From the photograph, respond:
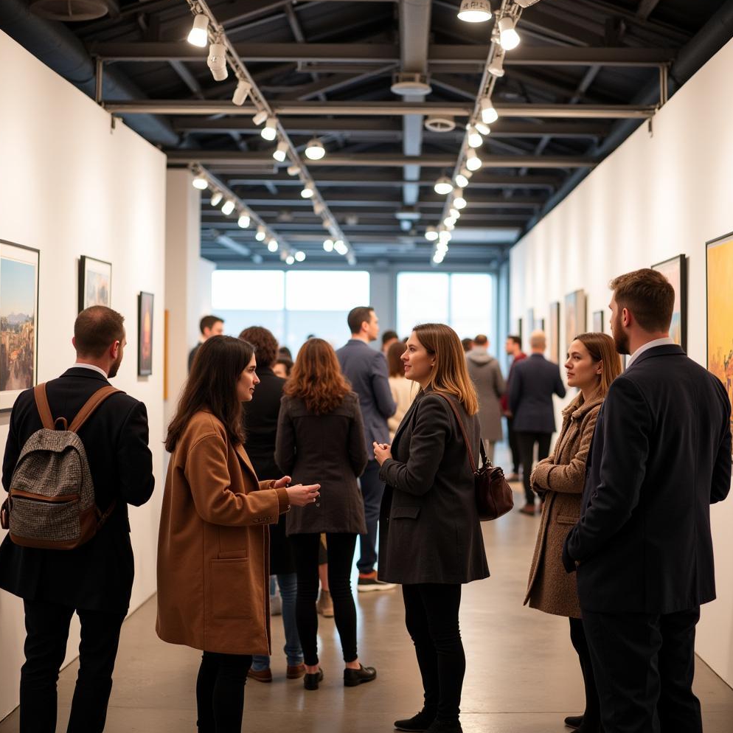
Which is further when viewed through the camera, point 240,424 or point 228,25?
point 228,25

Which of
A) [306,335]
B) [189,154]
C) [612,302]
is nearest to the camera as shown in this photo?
[612,302]

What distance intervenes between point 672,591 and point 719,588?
7.50ft

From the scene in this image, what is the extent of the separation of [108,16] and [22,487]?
13.9ft

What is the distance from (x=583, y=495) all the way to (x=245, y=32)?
225 inches

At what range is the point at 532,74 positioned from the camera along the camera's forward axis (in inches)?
340

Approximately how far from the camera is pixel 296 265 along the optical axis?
22.4 metres

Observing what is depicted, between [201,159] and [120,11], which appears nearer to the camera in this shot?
[120,11]

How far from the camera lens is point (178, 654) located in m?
4.96

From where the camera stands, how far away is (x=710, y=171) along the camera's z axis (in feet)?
16.5

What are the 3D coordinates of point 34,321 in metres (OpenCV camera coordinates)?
(-1.55, -0.21, 4.44)

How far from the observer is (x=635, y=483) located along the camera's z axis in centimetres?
265

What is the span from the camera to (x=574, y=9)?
6.90 meters

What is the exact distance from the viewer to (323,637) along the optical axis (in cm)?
524

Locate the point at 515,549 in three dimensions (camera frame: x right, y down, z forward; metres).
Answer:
(1.22, 1.49, 7.77)

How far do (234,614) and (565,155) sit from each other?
28.9 ft

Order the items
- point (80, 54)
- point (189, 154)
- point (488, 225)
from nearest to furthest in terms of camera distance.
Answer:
point (80, 54) < point (189, 154) < point (488, 225)

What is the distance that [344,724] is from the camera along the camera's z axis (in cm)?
397

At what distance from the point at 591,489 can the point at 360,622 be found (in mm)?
3104

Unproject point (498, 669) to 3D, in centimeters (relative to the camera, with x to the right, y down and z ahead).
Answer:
(67, 153, 478)

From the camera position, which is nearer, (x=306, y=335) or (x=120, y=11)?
(x=120, y=11)

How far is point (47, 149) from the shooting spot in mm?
4703

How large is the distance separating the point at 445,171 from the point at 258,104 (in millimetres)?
5952
